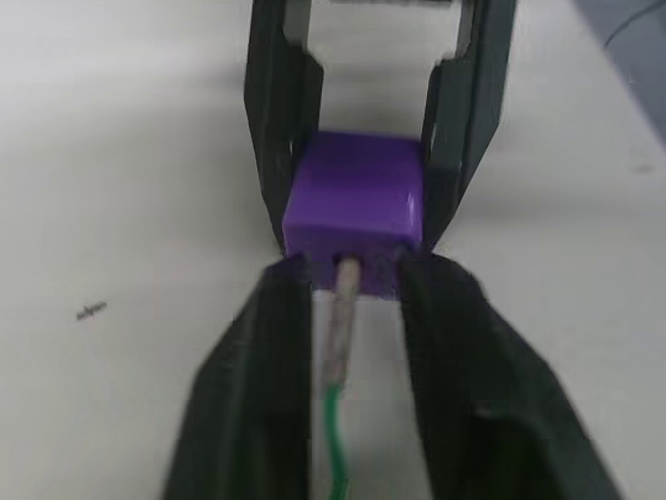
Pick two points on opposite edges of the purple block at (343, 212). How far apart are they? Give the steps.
Actual size ≈ 3.0 cm
Endpoints: (286, 207), (421, 221)
Size in the image = sqrt((421 - 286)^2 + (221 - 207)^2) = 136 px
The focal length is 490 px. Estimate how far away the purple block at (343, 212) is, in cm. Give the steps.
Depth = focal length * actual size / size in the image = 490 * 3.0 / 136 = 10.8 cm
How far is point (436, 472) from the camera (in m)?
0.072
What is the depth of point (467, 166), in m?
0.106
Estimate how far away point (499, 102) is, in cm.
10.6
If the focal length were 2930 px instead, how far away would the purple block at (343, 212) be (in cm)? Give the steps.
Depth = focal length * actual size / size in the image = 2930 * 3.0 / 136 = 64.6 cm
